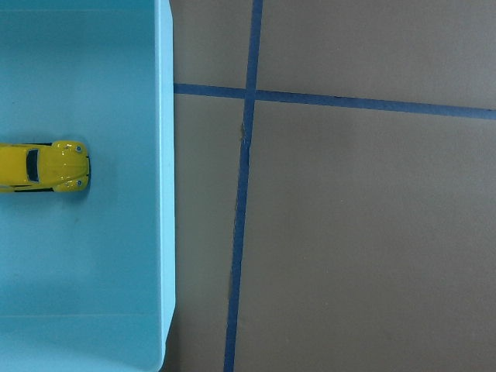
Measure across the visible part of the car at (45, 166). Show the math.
Physical span ≈ 4.4 cm
Edges: (45, 143), (45, 191)
Apparent span = 191 − 143 = 48 px
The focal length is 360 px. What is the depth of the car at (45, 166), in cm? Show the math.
Depth = focal length × physical span / apparent span = 360 × 4.4 / 48 = 33.0 cm
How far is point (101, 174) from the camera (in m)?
0.357
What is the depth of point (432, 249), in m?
0.370
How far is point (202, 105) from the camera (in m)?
0.363
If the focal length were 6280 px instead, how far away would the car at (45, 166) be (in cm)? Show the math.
Depth = focal length × physical span / apparent span = 6280 × 4.4 / 48 = 575.7 cm
